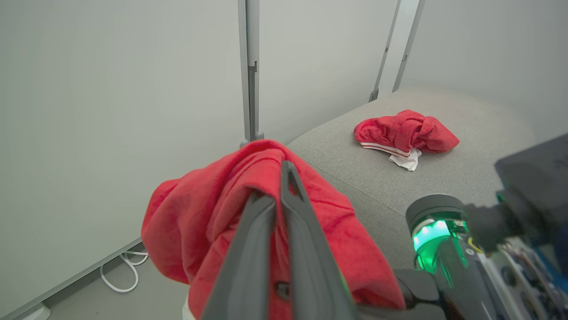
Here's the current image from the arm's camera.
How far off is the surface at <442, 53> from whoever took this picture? 1.136 metres
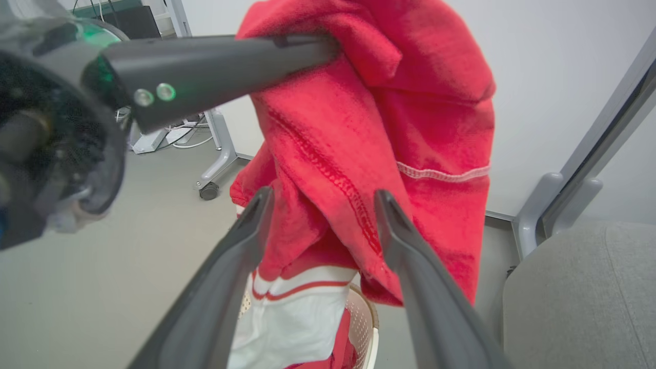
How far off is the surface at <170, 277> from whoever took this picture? 0.653 metres
